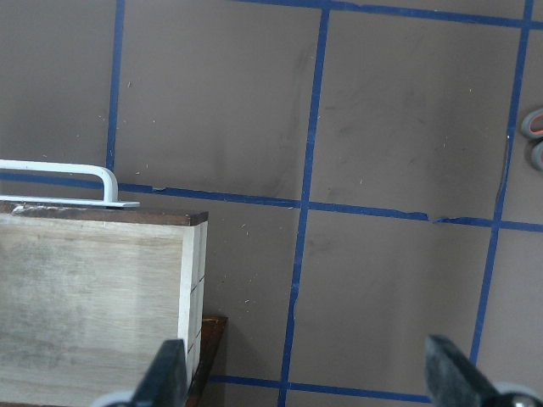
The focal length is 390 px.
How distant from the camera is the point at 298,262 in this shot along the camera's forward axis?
0.495 metres

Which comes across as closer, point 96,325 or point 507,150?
point 96,325

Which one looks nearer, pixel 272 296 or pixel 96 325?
pixel 96 325

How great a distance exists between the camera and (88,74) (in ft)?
1.561

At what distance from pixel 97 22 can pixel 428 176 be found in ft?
1.445

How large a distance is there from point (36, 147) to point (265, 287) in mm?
334

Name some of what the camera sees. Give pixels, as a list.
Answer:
- scissors (537, 157)

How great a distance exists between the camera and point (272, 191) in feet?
1.595

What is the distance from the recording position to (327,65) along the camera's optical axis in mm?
468

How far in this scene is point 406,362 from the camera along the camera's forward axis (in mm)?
506

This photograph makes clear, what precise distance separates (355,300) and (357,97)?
252 millimetres

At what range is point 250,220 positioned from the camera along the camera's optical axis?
19.32 inches

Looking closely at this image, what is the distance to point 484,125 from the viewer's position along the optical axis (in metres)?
0.472

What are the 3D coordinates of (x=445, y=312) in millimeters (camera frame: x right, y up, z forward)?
(219, -136, 498)

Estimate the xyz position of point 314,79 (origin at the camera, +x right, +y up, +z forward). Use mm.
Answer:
(50, 150, 470)

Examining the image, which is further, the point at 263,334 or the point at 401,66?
the point at 263,334

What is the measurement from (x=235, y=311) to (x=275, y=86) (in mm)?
286

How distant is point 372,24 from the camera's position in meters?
0.462
